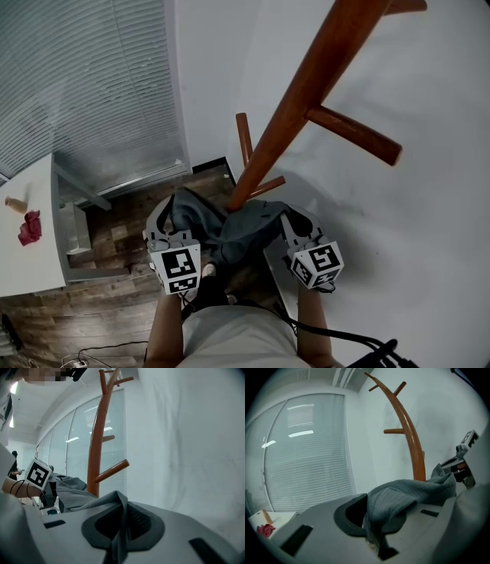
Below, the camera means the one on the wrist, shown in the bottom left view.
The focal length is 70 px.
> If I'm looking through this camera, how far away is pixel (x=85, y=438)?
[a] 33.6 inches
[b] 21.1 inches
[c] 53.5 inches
a
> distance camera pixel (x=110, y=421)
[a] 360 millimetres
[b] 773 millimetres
b
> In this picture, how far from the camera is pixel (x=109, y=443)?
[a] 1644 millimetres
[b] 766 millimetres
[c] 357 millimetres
b
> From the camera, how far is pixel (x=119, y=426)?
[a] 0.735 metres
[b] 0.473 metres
a
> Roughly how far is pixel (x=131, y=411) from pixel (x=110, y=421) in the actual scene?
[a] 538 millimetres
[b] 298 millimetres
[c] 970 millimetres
b
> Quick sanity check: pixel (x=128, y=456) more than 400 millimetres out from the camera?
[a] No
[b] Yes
b
